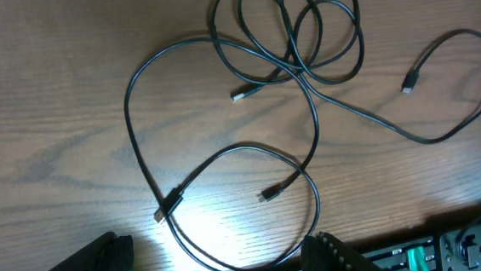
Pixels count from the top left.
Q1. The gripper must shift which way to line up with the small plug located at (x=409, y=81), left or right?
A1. right

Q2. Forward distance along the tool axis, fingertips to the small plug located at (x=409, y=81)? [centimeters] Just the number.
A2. 29.1

